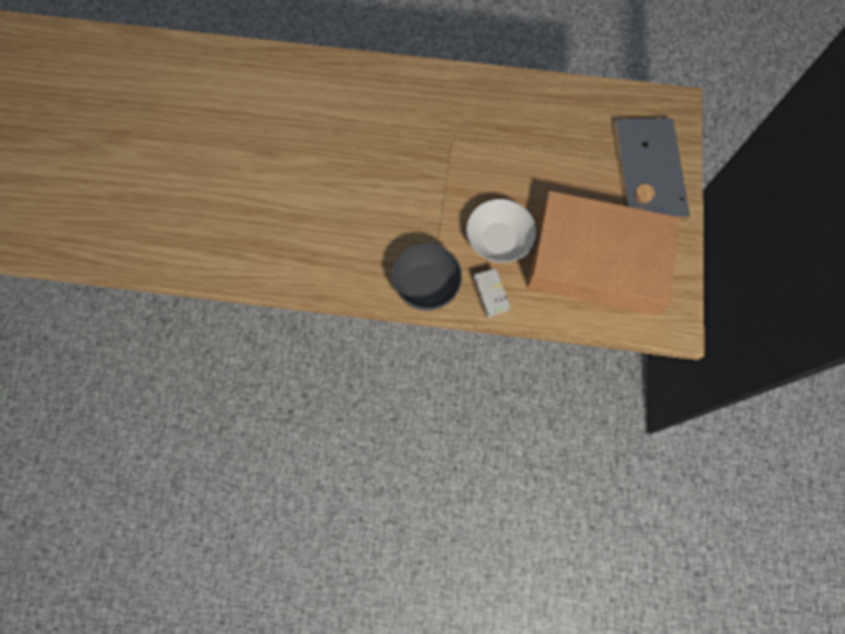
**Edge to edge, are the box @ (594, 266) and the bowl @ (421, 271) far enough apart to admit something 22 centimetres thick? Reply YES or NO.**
NO

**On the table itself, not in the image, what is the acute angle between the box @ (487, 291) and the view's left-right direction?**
about 72 deg

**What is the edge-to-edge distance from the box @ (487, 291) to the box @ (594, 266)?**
about 4 centimetres

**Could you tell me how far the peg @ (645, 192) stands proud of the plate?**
about 1 centimetre

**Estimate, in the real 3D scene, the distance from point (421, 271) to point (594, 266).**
about 28 centimetres

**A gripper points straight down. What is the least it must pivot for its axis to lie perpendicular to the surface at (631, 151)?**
about 0 deg

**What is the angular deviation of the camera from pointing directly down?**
about 17 deg

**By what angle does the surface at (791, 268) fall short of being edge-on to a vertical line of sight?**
about 0 deg

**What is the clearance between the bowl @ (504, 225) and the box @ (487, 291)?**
about 1 centimetre

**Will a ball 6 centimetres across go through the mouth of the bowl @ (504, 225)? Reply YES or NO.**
YES

